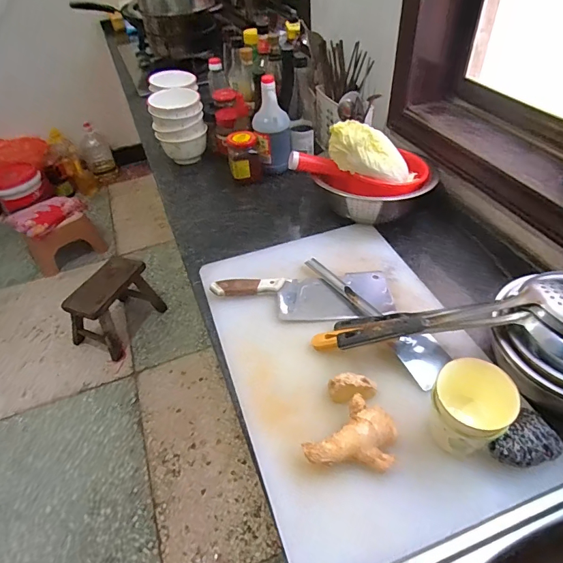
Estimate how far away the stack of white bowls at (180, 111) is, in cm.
110.9
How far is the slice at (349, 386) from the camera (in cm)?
53.9
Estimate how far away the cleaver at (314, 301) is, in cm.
67.9
